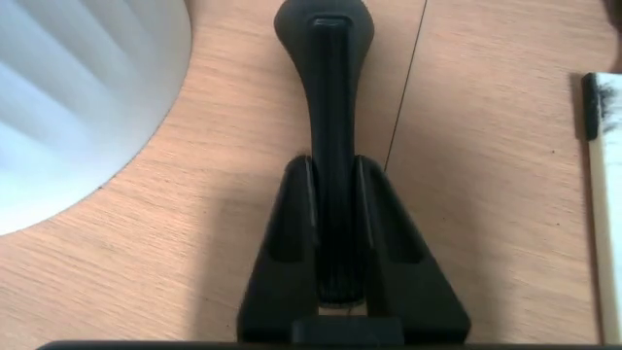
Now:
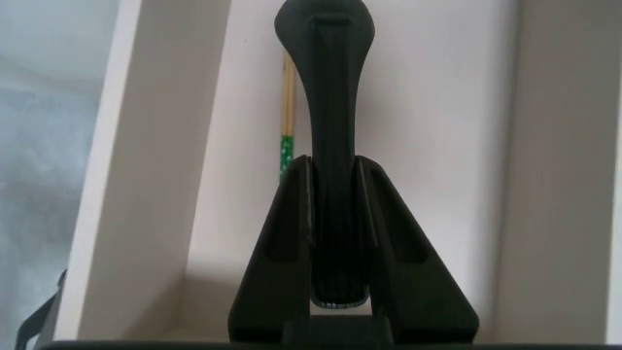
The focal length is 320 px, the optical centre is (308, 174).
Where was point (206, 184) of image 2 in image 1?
out of view
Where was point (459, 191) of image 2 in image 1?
out of view
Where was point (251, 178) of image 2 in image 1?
out of view
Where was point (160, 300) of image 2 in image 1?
out of view
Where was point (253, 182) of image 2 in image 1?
out of view
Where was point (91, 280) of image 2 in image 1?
out of view
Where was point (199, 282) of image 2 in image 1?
out of view
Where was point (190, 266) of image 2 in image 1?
out of view
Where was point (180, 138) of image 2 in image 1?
out of view
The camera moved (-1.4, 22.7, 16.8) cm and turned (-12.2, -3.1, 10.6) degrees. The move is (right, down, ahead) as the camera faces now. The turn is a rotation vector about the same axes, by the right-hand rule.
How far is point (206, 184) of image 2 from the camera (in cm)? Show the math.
In image 1: out of view, so can't triangulate
Estimated depth ≈ 36.4 cm
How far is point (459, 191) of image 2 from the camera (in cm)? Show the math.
In image 1: out of view, so can't triangulate
Estimated depth ≈ 33.7 cm
